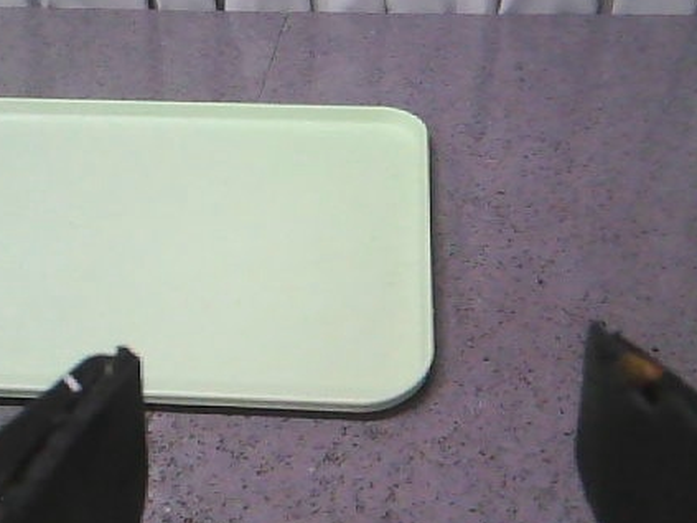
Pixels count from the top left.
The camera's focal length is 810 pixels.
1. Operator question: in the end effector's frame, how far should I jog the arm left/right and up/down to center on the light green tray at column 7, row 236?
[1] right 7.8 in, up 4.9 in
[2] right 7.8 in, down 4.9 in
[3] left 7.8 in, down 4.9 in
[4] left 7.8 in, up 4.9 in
[3]
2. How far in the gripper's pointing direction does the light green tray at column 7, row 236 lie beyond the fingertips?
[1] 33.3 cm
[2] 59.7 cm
[1]
